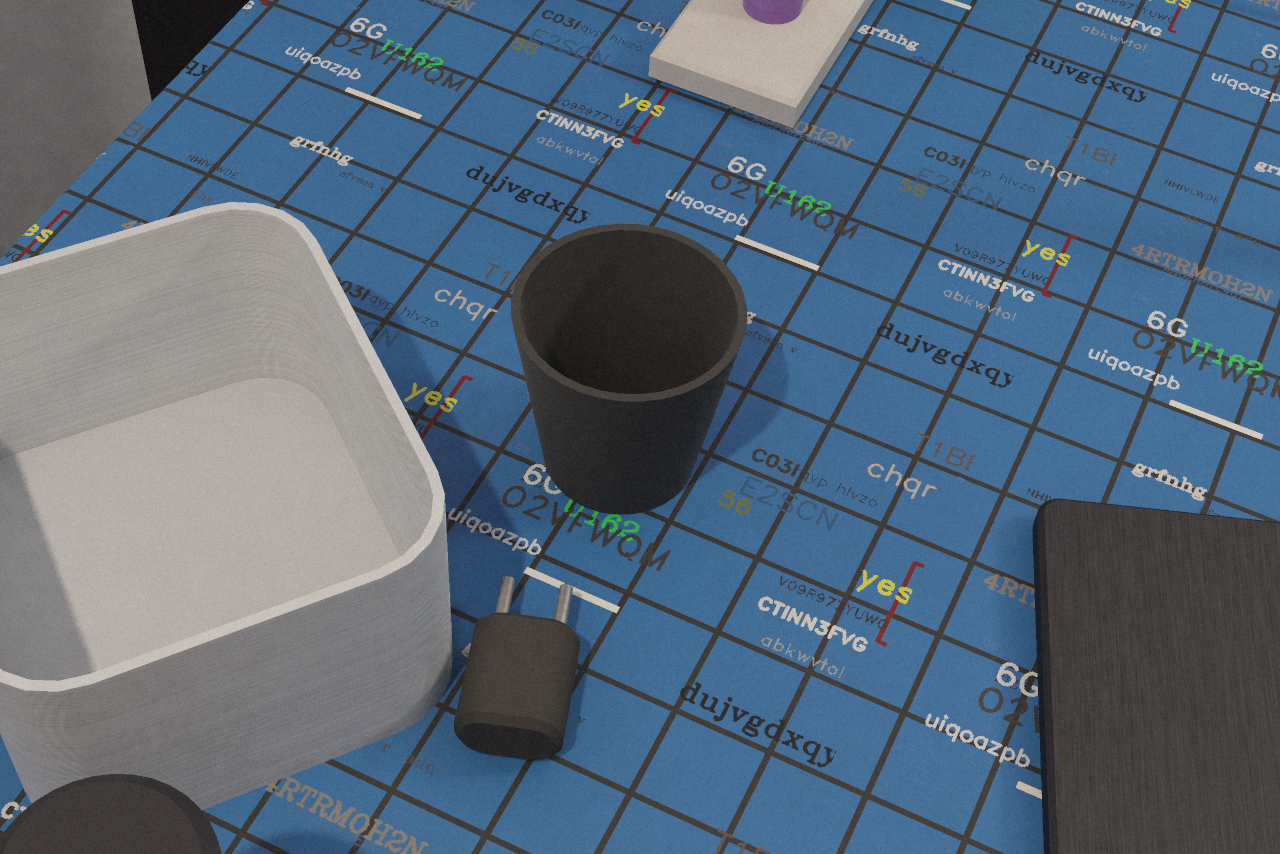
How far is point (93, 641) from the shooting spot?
0.615m

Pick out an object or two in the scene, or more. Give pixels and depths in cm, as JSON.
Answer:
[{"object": "plug", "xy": [518, 681], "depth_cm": 59.0}]

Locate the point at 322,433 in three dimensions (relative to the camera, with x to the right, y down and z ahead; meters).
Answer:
(-0.111, 0.002, 0.671)

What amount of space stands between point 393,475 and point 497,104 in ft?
0.759

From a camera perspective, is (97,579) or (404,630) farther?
(97,579)

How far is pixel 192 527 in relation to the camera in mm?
644

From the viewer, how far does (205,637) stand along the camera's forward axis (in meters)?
0.520

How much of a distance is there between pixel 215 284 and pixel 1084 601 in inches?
12.08

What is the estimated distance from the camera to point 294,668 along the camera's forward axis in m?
0.549

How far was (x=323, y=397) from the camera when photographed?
67.5cm

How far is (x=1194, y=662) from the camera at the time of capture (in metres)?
0.621

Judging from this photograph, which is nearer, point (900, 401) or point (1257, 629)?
point (1257, 629)

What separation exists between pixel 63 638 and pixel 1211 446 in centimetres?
40.2

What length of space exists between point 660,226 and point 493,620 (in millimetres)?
205

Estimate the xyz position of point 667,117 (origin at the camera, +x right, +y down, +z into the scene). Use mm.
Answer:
(11, -126, 784)

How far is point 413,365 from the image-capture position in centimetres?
69.6

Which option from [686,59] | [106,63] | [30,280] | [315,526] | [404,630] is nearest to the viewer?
[404,630]

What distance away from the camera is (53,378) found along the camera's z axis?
25.22 inches
